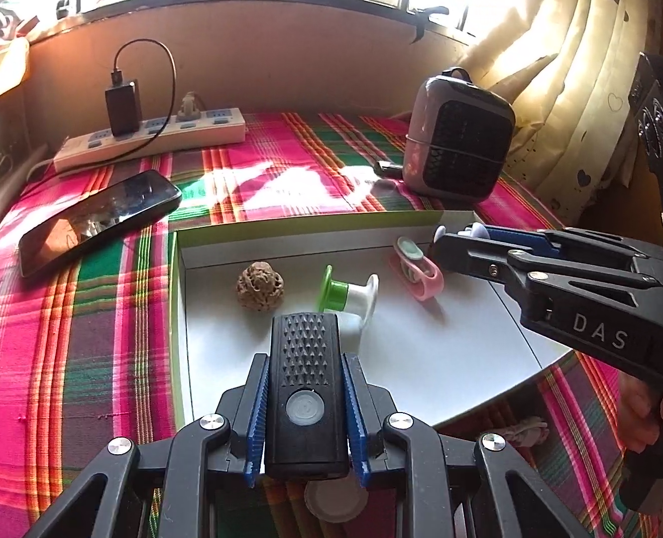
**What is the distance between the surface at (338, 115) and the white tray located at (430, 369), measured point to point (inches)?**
17.7 inches.

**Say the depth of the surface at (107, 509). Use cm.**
3.6 centimeters.

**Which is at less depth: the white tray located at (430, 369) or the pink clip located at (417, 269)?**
The white tray.

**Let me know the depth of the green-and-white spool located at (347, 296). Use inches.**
6.9 inches.

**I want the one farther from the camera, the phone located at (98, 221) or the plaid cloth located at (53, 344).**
The phone.

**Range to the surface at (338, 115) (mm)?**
487 millimeters.

